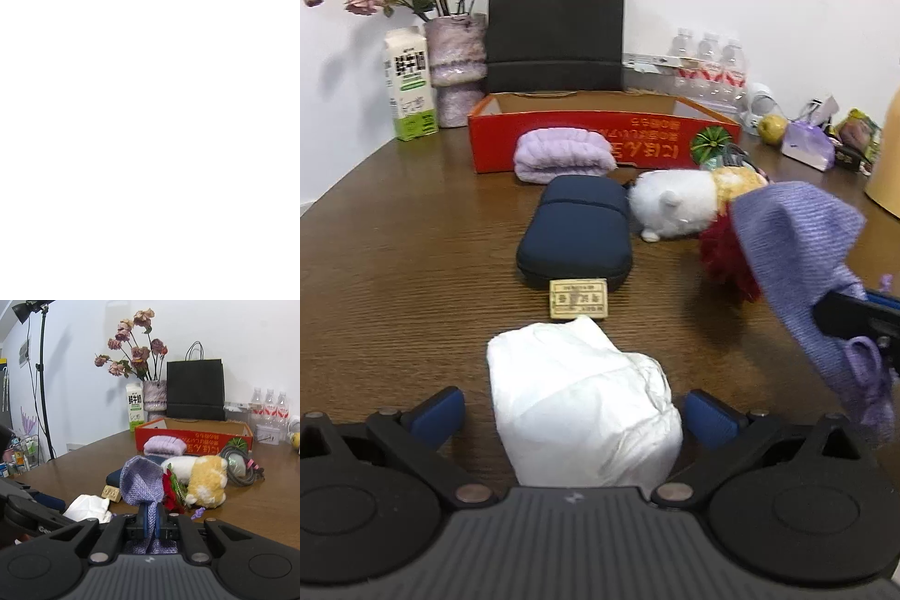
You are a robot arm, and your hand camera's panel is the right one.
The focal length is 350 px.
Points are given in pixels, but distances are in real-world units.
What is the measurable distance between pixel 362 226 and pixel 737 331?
339mm

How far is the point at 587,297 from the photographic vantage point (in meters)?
0.187

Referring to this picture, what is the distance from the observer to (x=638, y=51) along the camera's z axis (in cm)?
61.6

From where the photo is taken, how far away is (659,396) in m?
0.149

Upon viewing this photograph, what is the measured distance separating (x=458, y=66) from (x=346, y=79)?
352 millimetres

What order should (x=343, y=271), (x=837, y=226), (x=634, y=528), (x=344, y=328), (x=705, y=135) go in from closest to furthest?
(x=634, y=528) < (x=837, y=226) < (x=344, y=328) < (x=343, y=271) < (x=705, y=135)

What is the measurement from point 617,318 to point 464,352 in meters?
0.088

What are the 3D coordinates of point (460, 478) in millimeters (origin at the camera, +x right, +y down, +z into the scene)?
(-29, 38, 61)

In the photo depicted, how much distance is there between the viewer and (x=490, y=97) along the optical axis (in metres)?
0.461

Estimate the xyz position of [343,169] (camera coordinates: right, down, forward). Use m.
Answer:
(-0.666, -0.351, 0.670)

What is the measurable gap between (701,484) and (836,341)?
0.319 ft

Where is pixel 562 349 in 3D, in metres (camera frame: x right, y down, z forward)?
(-0.018, 0.024, 0.164)

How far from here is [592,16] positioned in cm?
47.3

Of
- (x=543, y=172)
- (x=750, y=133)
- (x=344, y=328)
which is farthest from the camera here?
(x=750, y=133)

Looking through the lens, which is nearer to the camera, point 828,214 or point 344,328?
point 828,214

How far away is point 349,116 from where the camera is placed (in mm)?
585

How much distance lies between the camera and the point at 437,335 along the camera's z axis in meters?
0.180

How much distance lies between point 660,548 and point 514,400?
0.360 feet

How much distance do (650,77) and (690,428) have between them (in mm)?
667

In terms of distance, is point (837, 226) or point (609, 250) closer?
point (837, 226)

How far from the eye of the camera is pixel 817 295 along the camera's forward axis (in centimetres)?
11.6

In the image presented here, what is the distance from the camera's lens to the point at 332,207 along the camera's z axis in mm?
315

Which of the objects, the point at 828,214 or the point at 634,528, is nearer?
the point at 634,528
